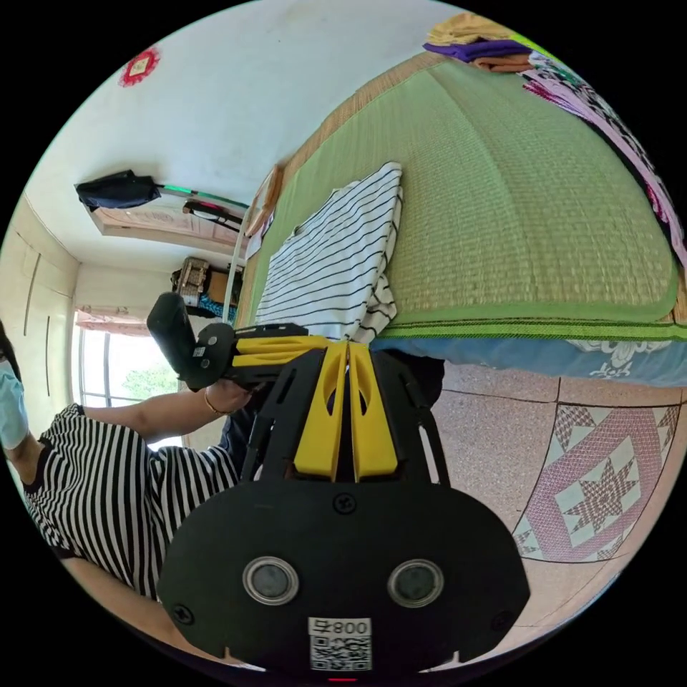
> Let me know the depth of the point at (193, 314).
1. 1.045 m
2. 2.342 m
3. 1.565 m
2.
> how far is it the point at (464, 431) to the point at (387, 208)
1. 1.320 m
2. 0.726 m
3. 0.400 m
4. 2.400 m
2.
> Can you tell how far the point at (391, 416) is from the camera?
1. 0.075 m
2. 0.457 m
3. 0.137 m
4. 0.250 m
1.
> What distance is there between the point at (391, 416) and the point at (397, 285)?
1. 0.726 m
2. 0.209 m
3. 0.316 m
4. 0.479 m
2.
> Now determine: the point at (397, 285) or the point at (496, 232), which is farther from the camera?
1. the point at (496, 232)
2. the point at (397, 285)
2.
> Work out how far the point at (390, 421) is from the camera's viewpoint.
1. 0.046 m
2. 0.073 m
2.
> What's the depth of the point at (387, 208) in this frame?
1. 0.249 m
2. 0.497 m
1.
